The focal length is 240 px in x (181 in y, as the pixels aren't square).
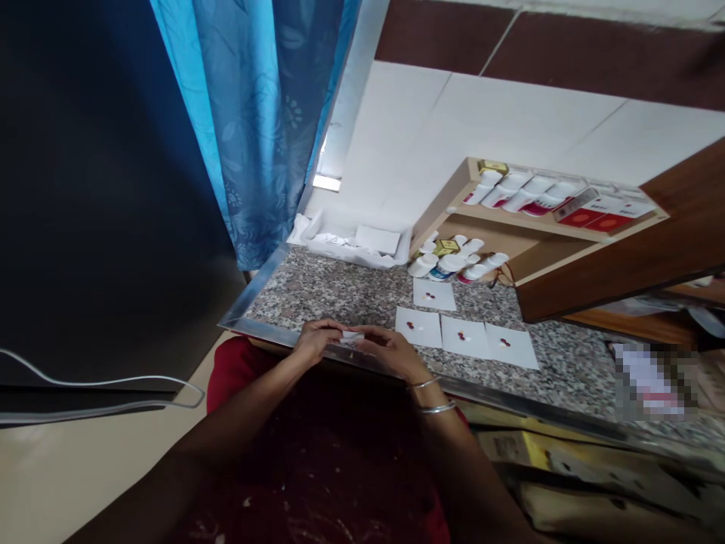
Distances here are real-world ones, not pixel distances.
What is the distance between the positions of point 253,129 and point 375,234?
16.71 inches

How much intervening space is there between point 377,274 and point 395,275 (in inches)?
1.84

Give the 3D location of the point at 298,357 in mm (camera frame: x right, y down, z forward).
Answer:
(-99, 173, 353)

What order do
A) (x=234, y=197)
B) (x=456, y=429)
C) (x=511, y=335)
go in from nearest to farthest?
1. (x=456, y=429)
2. (x=234, y=197)
3. (x=511, y=335)

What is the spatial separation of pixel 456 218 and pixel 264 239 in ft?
1.796

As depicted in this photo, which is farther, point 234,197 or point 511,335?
point 511,335

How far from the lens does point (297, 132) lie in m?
0.395

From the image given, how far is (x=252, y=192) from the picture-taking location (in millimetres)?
527

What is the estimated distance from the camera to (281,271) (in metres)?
0.553

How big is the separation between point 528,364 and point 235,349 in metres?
0.641

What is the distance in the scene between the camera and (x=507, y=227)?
694 millimetres

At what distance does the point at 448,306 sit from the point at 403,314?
122 millimetres

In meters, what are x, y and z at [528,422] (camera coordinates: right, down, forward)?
(0.431, 0.541, 0.768)

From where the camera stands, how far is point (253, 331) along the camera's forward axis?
0.440m

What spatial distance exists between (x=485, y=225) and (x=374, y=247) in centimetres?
28.1

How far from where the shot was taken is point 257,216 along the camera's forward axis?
61.2 cm

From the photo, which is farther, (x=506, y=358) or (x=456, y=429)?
(x=506, y=358)

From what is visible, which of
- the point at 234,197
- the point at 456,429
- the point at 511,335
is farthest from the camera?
the point at 511,335

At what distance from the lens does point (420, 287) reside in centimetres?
62.8

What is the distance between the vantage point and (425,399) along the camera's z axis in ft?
1.216

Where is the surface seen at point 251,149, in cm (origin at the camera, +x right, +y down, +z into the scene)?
(-22.4, -32.9, 44.0)

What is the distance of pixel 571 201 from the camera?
0.520 meters
